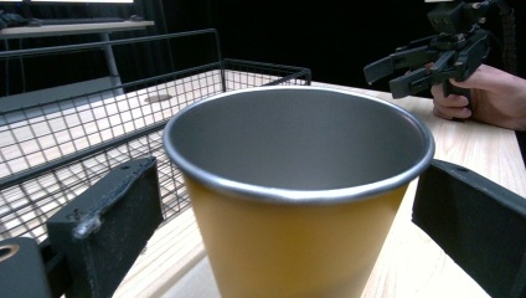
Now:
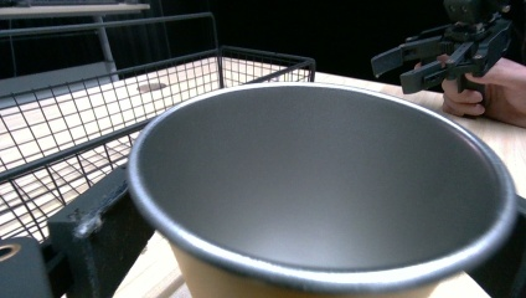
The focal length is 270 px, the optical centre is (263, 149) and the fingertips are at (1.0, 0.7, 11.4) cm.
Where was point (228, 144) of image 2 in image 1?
[232, 137]
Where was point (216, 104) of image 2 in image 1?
[222, 105]
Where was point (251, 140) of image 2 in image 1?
[251, 134]
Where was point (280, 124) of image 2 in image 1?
[276, 120]
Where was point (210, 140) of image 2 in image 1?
[216, 133]
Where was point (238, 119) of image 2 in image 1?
[241, 116]
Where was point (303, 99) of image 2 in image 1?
[294, 100]
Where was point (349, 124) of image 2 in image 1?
[332, 119]
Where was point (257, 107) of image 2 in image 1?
[256, 106]
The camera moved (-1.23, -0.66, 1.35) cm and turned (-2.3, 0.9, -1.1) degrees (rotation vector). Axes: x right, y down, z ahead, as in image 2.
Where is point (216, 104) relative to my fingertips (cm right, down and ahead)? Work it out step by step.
Match in image 1: (222, 105)
Lens distortion: small
Corrected for the turn = (222, 105) rotated by (2.3, -0.9, 1.1) degrees = (218, 93)
Shift in y = 93 - 104 = -11 px
Pixels from centre = 93 - 149 = -56 px
Depth = (focal length * move down - pixels from centre * move ahead) / shift = (270 * (-0.66) - (-56) * 1.35) / (-11) = (-178.2 - (-75.6)) / (-11) = -102.6 / (-11) = 9.3 cm
Right of the camera = (x - centre x) * depth / focal length = (216 - 263) * 9.3 / 270 = -1.6 cm
Down from the camera = (y - centre y) * depth / focal length = (104 - 149) * 9.3 / 270 = -1.6 cm
From the fingertips = (right, down, depth) - fingertips = (-1.6, -1.6, 9.3) - (1.0, 0.7, 11.4) = (-2.6, -2.3, -2.1) cm
Between the fingers? no
